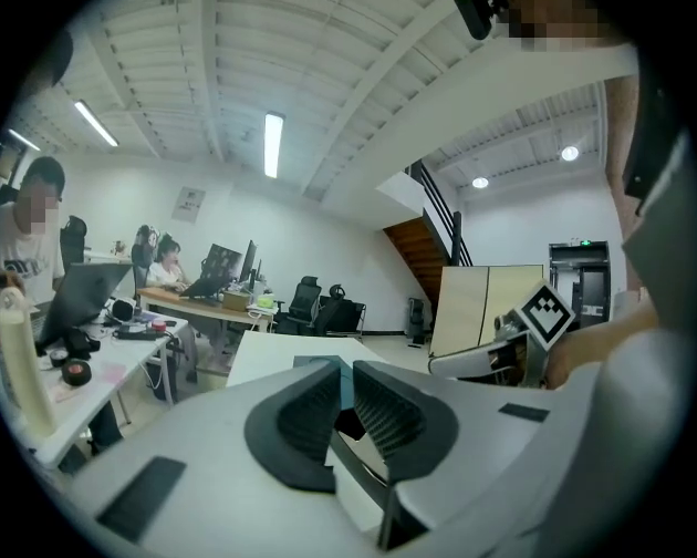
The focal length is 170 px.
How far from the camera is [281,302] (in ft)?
10.26

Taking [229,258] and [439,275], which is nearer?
[229,258]

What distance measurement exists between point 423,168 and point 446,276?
9.078 feet

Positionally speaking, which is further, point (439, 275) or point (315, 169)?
point (439, 275)

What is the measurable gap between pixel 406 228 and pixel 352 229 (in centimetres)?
149.0

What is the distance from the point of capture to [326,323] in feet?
7.44

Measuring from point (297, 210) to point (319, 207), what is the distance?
1.948 feet

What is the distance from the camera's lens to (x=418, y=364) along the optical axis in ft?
10.35

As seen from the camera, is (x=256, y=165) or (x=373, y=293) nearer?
(x=256, y=165)

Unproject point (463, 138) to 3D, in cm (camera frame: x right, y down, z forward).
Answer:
(428.8, -524.9, 437.7)

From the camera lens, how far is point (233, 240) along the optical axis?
118.30 inches

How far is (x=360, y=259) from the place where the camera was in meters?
4.62

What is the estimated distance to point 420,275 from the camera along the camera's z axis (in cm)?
563.9

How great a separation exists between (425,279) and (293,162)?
5.30m

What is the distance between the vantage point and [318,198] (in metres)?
3.96

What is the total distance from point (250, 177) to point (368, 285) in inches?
159.98

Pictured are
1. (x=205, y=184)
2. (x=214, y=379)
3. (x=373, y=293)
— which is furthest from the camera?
(x=373, y=293)

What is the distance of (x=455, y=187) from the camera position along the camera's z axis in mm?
7099

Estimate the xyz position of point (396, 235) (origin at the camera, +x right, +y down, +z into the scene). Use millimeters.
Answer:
(1451, -1320, 4832)

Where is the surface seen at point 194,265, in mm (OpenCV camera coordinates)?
(-3017, -261, 2584)

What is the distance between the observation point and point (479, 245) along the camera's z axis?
20.235 ft

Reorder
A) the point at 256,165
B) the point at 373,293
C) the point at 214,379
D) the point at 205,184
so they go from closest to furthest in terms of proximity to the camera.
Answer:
the point at 214,379 < the point at 205,184 < the point at 256,165 < the point at 373,293

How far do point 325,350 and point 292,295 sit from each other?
10.076 ft
